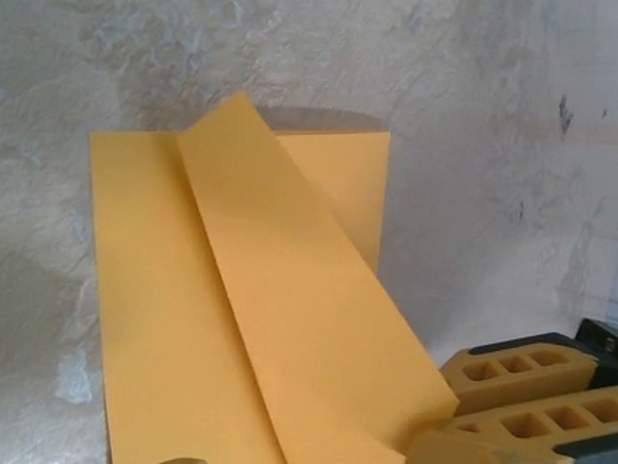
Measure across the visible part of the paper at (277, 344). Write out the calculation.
Real size ~ 7.0 cm
Edges: (111, 441), (378, 286)
Apparent size = sqrt((378 - 111)**2 + (441 - 286)**2) = 309 px
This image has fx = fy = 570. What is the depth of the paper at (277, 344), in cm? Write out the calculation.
Depth = focal length * real size / apparent size = 570 * 7.0 / 309 = 12.9 cm
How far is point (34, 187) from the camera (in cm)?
9.5
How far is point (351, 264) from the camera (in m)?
0.135
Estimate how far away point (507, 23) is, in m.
0.236
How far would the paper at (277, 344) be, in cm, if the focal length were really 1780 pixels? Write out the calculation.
Depth = focal length * real size / apparent size = 1780 * 7.0 / 309 = 40.3 cm
